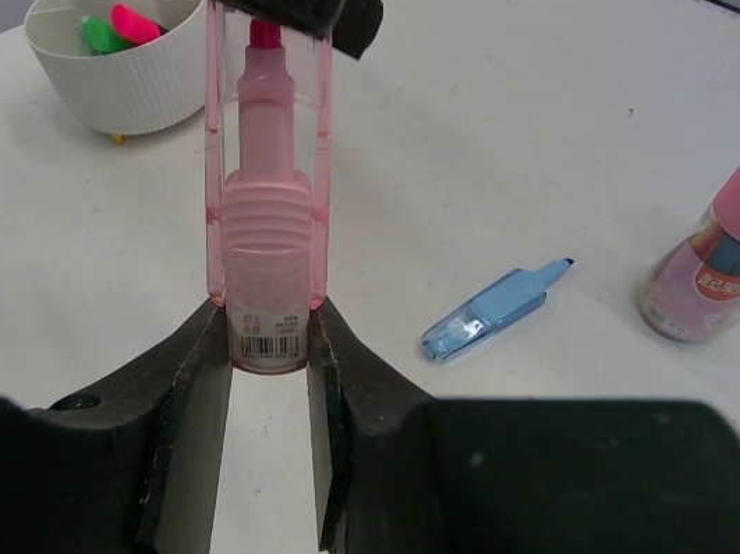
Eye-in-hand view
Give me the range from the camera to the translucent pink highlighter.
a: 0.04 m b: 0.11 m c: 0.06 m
b
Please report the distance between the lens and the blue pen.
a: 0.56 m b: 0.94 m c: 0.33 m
c
